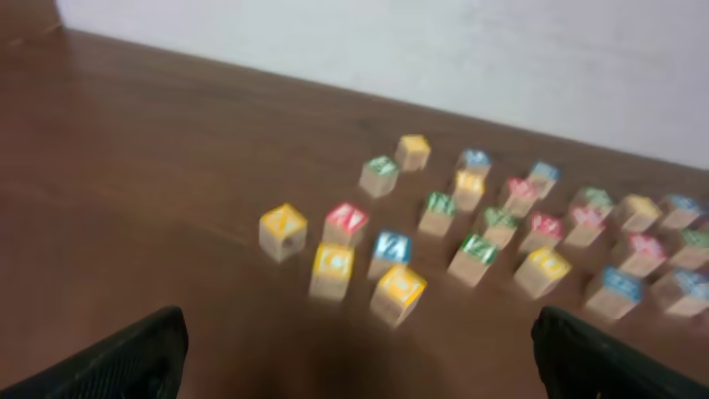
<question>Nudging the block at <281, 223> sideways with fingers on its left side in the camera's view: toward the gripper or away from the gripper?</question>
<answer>toward the gripper</answer>
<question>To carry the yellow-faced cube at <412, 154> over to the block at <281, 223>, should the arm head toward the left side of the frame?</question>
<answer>yes</answer>
